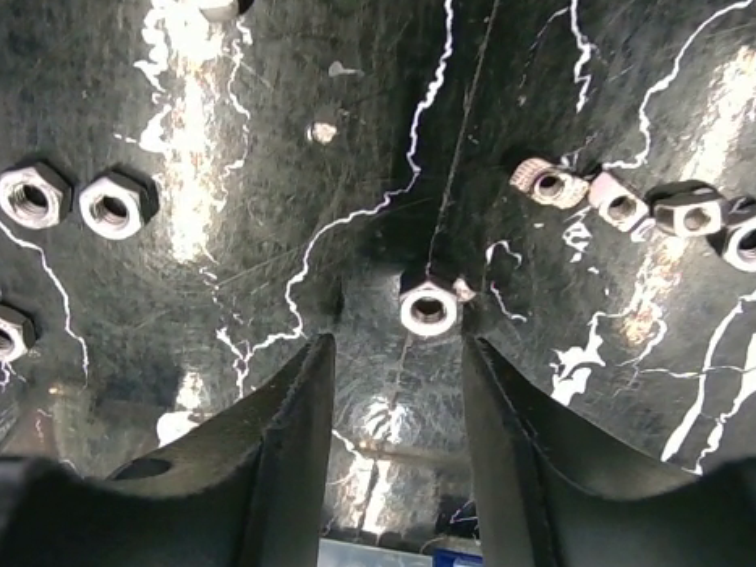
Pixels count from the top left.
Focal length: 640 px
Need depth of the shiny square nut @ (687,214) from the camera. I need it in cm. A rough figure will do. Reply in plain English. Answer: Looks like 14 centimetres.
